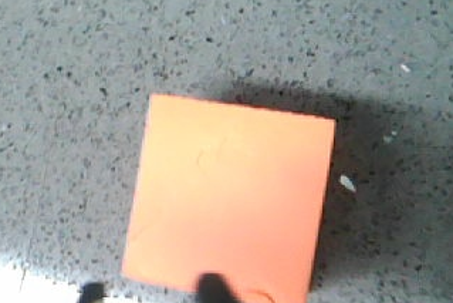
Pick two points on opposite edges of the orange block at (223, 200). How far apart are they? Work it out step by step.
True size ≈ 5.8 cm
Opposite edges: (137, 186), (320, 217)
Apparent size = √((320 − 137)² + (217 − 186)²) = 186 px
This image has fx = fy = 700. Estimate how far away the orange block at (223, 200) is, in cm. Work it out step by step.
Distance from the camera = focal length × true size / apparent size = 700 × 5.8 / 186 = 21.8 cm
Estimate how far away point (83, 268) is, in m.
0.289
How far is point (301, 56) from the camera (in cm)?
27.5
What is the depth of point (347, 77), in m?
0.271
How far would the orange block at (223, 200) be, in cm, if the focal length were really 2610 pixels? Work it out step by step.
Distance from the camera = focal length × true size / apparent size = 2610 × 5.8 / 186 = 81.4 cm
